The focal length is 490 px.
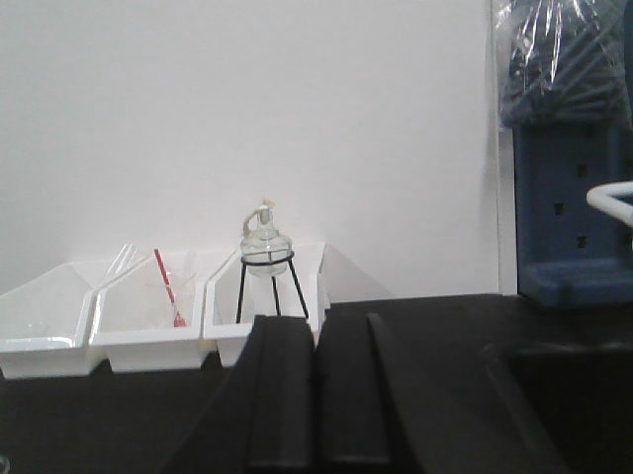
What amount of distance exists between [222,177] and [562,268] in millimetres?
589

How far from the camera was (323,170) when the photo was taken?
2.749 feet

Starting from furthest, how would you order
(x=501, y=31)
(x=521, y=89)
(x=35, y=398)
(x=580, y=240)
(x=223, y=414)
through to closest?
(x=580, y=240), (x=501, y=31), (x=521, y=89), (x=35, y=398), (x=223, y=414)

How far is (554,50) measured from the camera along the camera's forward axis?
709 mm

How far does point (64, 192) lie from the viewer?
856 mm

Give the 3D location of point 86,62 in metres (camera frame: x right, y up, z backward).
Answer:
(-0.377, 0.262, -0.811)

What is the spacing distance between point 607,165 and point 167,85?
727mm

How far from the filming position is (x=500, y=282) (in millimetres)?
870

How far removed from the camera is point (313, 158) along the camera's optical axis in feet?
2.735

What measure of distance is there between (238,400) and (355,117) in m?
0.765

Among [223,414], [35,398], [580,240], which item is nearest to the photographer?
[223,414]

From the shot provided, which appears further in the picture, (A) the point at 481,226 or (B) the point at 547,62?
(A) the point at 481,226

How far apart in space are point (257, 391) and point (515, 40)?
78.2cm

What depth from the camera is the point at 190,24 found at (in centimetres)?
79.4

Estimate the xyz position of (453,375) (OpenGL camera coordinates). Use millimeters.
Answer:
(174, -196, -621)

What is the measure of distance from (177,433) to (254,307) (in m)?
0.330

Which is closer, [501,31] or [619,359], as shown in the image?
[619,359]

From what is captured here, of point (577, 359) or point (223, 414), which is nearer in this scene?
point (223, 414)

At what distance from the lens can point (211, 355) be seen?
719 mm

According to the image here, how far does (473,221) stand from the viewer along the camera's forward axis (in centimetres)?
85.2

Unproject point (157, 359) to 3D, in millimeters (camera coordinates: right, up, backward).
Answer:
(-218, -192, -677)

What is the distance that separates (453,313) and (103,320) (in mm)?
536

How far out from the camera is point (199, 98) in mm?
817
